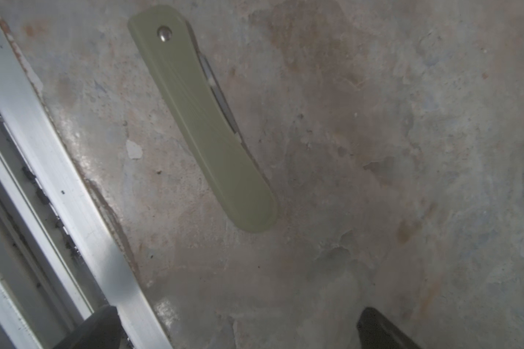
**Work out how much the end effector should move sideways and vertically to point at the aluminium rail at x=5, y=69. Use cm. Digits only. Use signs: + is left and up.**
+9.9, +7.9

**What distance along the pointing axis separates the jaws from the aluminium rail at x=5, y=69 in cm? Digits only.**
4.9

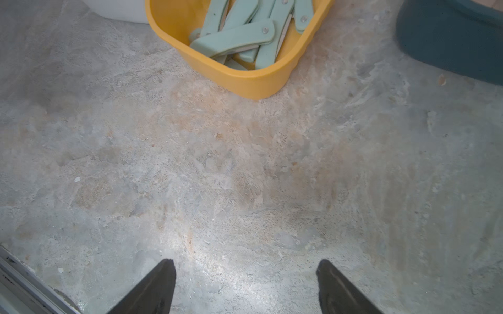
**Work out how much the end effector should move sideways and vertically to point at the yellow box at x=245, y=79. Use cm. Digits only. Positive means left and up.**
+0.1, +8.2

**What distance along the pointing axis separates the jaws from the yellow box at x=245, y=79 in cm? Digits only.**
10.4

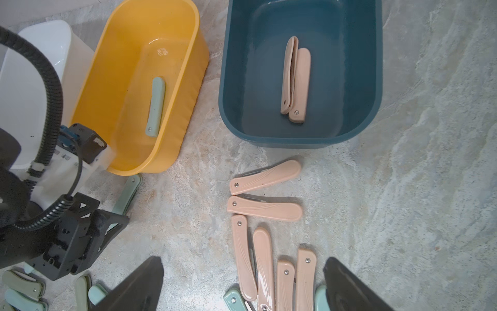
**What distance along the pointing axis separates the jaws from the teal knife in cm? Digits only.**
17.8

